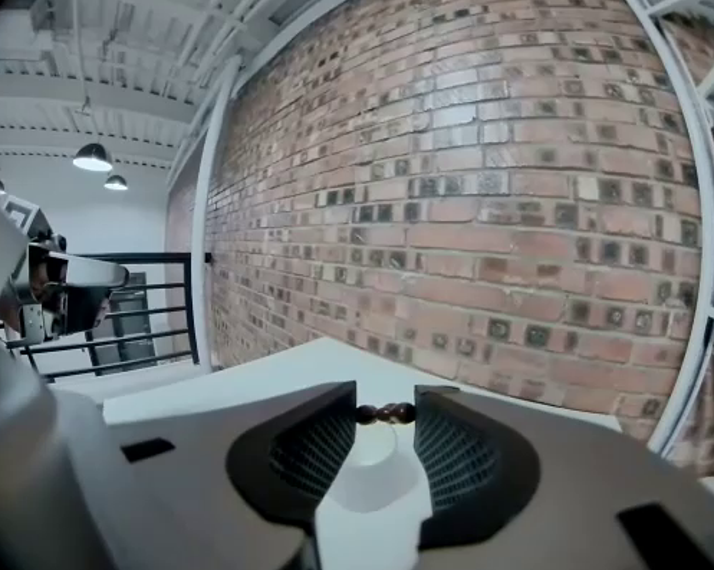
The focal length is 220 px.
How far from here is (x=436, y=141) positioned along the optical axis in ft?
1.494

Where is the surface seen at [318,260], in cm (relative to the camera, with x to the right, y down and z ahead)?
(-13.6, -8.5, 75.2)

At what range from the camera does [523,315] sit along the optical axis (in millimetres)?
367

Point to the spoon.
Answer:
[387, 412]

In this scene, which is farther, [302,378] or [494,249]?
[302,378]

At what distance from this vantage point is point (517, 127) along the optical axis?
0.329 m

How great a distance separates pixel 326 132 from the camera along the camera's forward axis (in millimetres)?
699

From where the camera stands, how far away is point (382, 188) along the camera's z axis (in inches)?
22.27

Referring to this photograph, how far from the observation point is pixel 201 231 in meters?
1.317

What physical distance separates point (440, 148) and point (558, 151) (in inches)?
10.63

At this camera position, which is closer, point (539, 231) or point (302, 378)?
point (539, 231)

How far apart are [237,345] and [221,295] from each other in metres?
0.401

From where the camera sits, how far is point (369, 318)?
62.3 centimetres

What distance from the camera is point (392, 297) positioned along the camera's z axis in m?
0.569

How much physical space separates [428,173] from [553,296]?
0.400 m

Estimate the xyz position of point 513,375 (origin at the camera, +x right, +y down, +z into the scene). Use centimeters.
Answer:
(33.6, 20.3, 38.1)

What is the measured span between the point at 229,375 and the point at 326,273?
417mm
